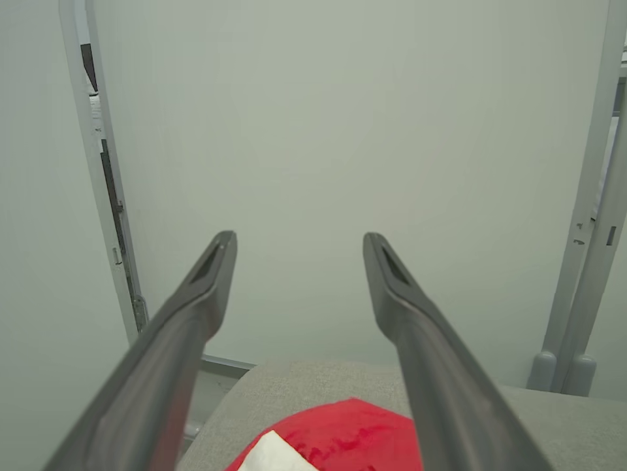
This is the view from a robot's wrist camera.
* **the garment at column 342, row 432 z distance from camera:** 29.6 centimetres
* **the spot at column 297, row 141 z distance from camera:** 63.1 centimetres
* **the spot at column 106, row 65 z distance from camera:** 67.5 centimetres
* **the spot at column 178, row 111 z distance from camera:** 67.1 centimetres
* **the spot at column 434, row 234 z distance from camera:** 62.5 centimetres
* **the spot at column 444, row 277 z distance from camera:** 64.7 centimetres
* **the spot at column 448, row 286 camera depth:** 65.1 centimetres
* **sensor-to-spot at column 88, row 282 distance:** 53.4 centimetres
